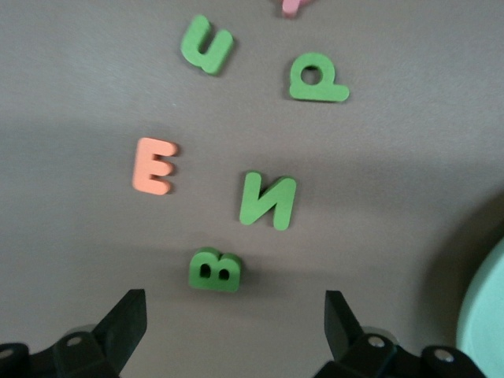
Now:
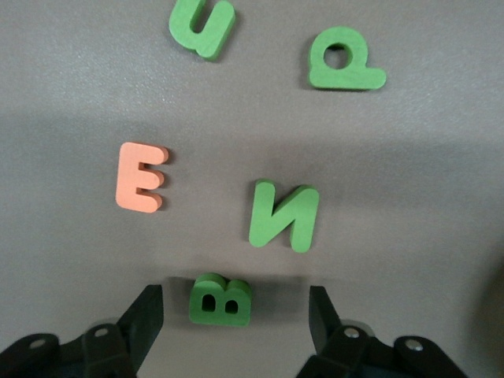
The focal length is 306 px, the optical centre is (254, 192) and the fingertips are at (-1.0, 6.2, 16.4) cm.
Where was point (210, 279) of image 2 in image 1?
[207, 250]
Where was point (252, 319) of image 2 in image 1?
[240, 285]
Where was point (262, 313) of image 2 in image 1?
[249, 281]
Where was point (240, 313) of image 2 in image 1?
[231, 280]
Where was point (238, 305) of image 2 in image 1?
[229, 273]
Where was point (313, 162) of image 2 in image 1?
[292, 158]
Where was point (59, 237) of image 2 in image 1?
[84, 214]
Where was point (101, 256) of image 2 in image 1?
[118, 230]
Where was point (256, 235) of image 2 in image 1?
[245, 215]
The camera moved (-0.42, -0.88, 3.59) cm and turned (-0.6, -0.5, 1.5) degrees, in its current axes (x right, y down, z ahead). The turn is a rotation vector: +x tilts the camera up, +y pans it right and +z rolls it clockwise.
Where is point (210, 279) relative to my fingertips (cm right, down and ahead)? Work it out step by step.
Same point in image 1: (207, 250)
Lens distortion: small
With the camera's turn undone = (207, 250) rotated by (0.6, 0.5, -1.5) degrees = (211, 248)
Parallax in y = 248 - 279 = -31 px
Pixels from centre = 248 - 192 = 56 px
Depth = (focal length * move down - pixels from centre * move ahead) / parallax = (306 * (-0.88) - 56 * 3.59) / (-31) = (-269.28 - 201.04) / (-31) = -470.32 / (-31) = 15.2 cm
Right of the camera = (x - centre x) * depth / focal length = (210 - 254) * 15.2 / 306 = -2.2 cm
Down from the camera = (y - centre y) * depth / focal length = (279 - 192) * 15.2 / 306 = 4.3 cm
From the fingertips = (right, down, depth) - fingertips = (-2.2, 4.3, 15.2) - (-1.0, 6.2, 16.4) = (-1.2, -1.9, -1.2) cm
If I closed now, would that point be between the fingertips? no
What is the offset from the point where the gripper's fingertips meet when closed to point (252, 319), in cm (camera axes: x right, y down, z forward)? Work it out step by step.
Same point in image 1: (240, 285)
Lens distortion: small
With the camera's turn undone = (240, 285) rotated by (0.6, 0.5, -1.5) degrees = (245, 282)
Parallax in y = 282 - 319 = -37 px
Pixels from centre = 282 - 192 = 90 px
Depth = (focal length * move down - pixels from centre * move ahead) / parallax = (306 * (-0.88) - 90 * 3.59) / (-37) = (-269.28 - 323.1) / (-37) = -592.38 / (-37) = 16.0 cm
Right of the camera = (x - centre x) * depth / focal length = (252 - 254) * 16.0 / 306 = -0.1 cm
Down from the camera = (y - centre y) * depth / focal length = (319 - 192) * 16.0 / 306 = 6.6 cm
From the fingertips = (right, down, depth) - fingertips = (-0.1, 6.6, 16.0) - (-1.0, 6.2, 16.4) = (0.9, 0.4, -0.4) cm
If I closed now, would that point be between the fingertips? yes
